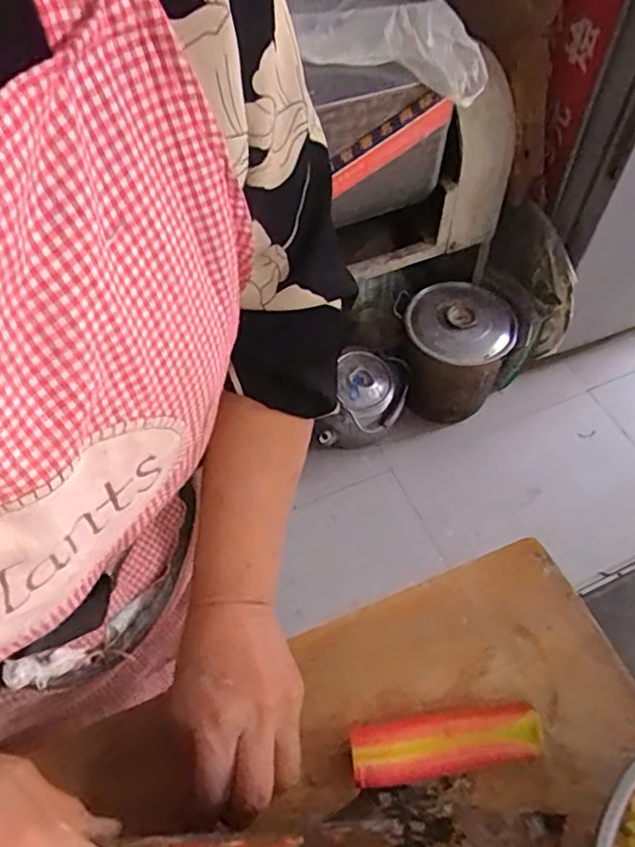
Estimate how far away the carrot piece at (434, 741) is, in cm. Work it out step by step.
Endpoints: (351, 760), (542, 727)
Actual span ≈ 13.1 cm
Apparent span = √((542 - 351)² + (760 - 727)²) = 194 px
Focal length ≈ 610 px
Distance = focal length · actual span / apparent span = 610 · 13.1 / 194 = 41.2 cm
